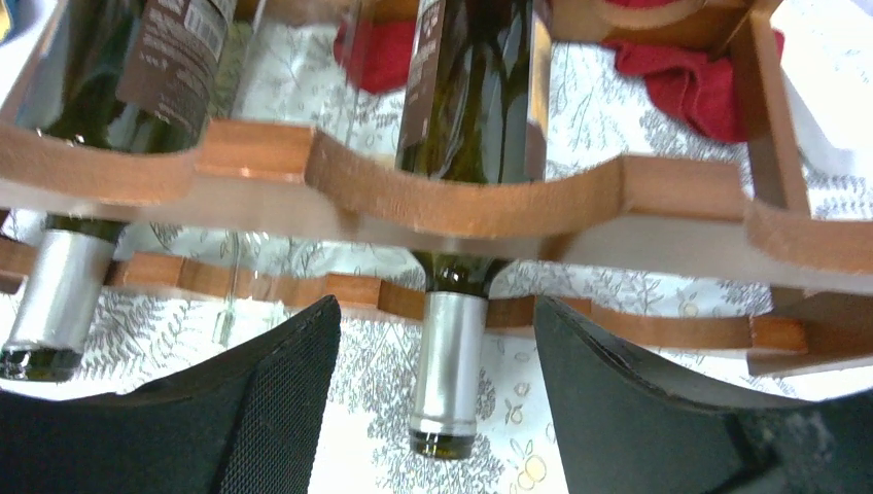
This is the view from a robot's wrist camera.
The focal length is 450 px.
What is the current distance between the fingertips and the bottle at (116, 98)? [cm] Roughly 19 cm.
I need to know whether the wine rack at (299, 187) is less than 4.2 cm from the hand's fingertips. No.
